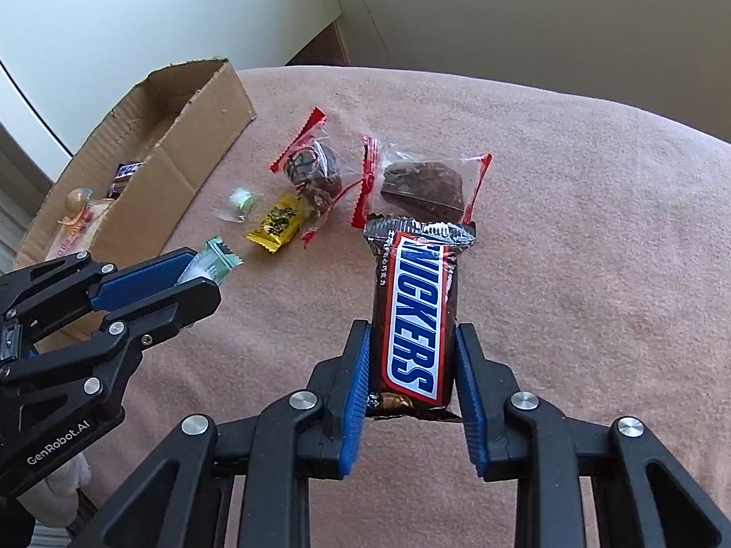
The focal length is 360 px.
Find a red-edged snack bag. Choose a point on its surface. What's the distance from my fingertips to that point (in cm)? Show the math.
Where the fingertips would meet: pixel (410, 342), depth ≈ 12.9 cm
Red-edged snack bag: pixel (427, 188), depth ≈ 18.6 cm
Forward = object depth − fingertip depth = 18.6 − 12.9 = 5.7 cm
Right of the fingertips ≈ 0.9 cm
Down from the fingertips ≈ -6.5 cm
Total distance = √(forward² + right² + down²) = √(5.7² + 0.9² + (-6.5)²) = 8.7 cm
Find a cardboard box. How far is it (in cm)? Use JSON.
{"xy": [178, 120], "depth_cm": 21.3}
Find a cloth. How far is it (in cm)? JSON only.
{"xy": [646, 269], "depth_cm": 17.3}
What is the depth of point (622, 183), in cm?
20.3
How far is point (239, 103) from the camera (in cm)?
27.4
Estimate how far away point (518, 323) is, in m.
0.174
